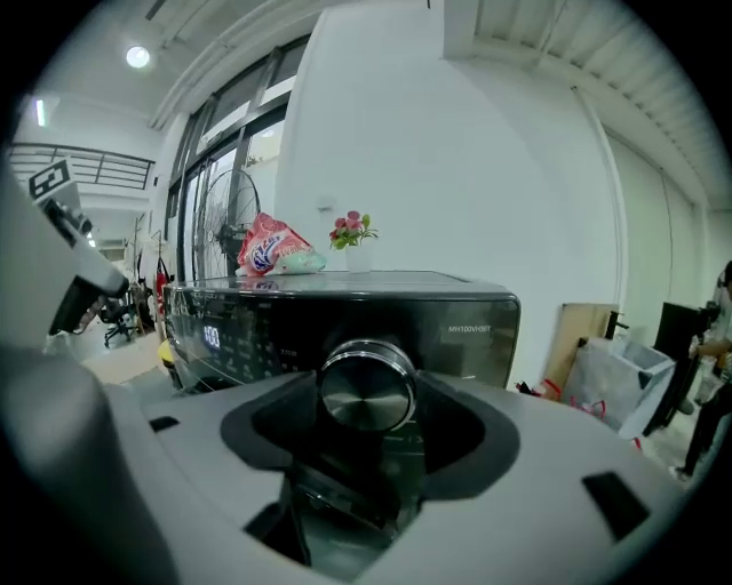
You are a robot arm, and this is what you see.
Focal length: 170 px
Depth estimate for the spot at <428, 390>, please.
A: 125 millimetres
B: 75 millimetres
C: 207 millimetres
-> B
Depth estimate for the spot at <241, 210>, please.
A: 1474 millimetres
B: 9685 millimetres
C: 2761 millimetres
D: 5172 millimetres
-> A
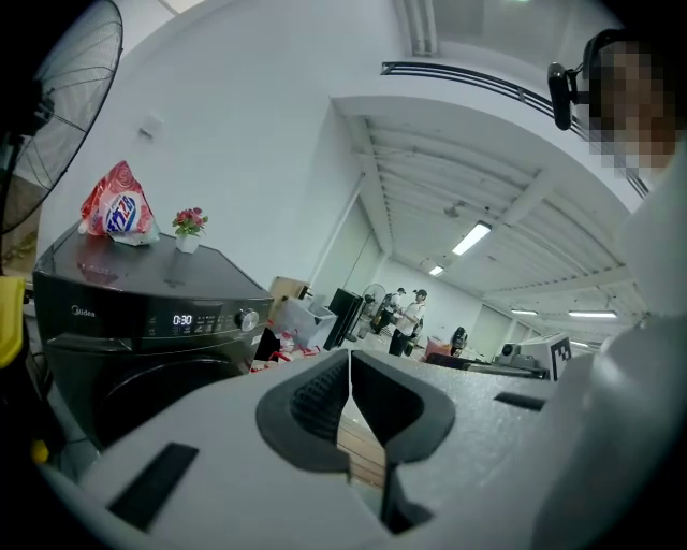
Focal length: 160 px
Depth estimate for the spot at <336, 173>, please.
A: 830 millimetres
B: 211 millimetres
C: 418 millimetres
D: 1648 millimetres
-> D
Depth estimate for the spot at <335, 199>, please.
A: 1286 millimetres
B: 3878 millimetres
C: 1858 millimetres
D: 2684 millimetres
-> C
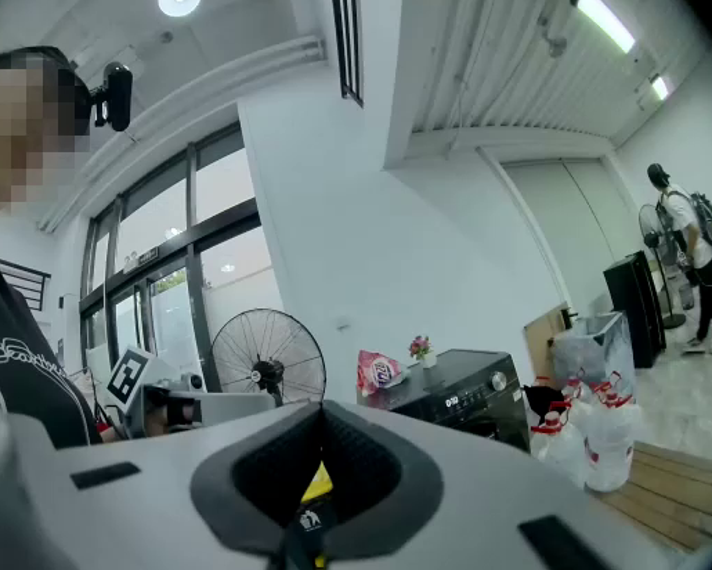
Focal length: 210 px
Depth estimate for the spot at <426, 320>, please.
A: 1474 millimetres
B: 2757 millimetres
-> A
Depth estimate for the spot at <295, 220>, please.
A: 388 millimetres
B: 1646 millimetres
C: 3391 millimetres
D: 799 millimetres
-> B
